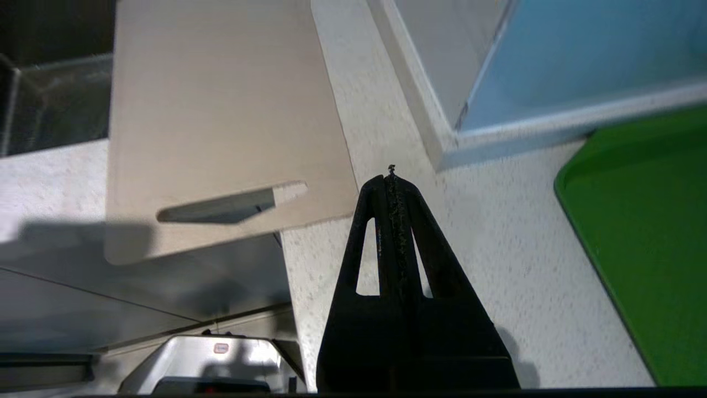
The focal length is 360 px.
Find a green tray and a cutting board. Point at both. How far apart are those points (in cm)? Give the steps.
Green tray: at (632, 180), depth ≈ 36.5 cm
Cutting board: at (227, 131), depth ≈ 39.2 cm
Offset across the image ≈ 43.1 cm
Depth offset = 39.2 − 36.5 = 2.7 cm
Straight-line distance = √(offset across the image² + depth offset²) = √(43.1² + 2.7²) = 43.2 cm
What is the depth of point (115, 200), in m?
0.359
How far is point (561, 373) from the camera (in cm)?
28.9
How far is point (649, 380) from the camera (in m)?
0.285
